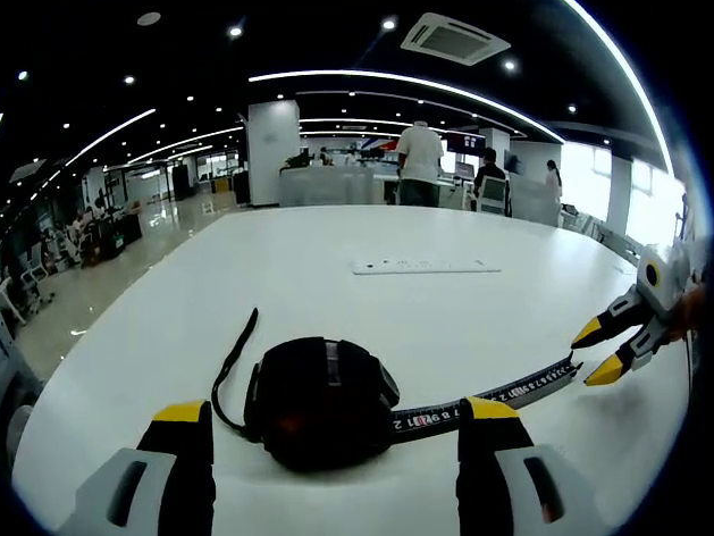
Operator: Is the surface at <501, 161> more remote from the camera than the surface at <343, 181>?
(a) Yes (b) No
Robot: (a) Yes
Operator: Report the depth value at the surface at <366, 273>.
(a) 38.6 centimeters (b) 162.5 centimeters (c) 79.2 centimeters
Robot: (a) 38.6 centimeters
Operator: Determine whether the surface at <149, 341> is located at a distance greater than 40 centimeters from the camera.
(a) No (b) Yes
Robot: (a) No
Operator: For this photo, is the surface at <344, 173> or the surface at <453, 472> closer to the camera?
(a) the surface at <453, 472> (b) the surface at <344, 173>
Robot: (a) the surface at <453, 472>
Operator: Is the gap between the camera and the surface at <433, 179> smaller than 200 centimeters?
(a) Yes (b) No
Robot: (b) No
